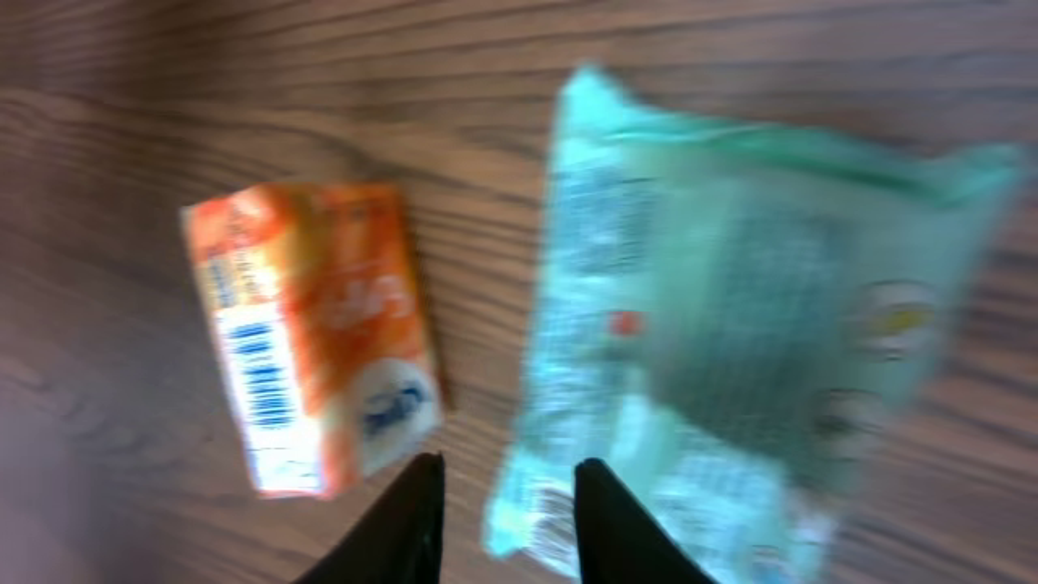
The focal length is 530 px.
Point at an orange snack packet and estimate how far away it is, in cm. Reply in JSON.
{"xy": [297, 245], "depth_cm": 12.2}
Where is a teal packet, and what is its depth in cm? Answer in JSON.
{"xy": [763, 252], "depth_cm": 9.0}
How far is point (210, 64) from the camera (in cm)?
18.9
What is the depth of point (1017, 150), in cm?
9.2
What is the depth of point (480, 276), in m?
0.150
